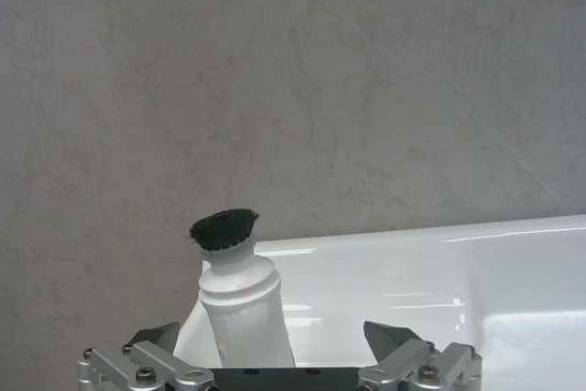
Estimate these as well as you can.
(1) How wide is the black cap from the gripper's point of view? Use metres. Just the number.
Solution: 0.017
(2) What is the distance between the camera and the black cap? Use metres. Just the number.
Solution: 0.186
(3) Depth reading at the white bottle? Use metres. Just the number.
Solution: 0.186
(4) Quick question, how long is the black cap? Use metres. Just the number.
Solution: 0.030
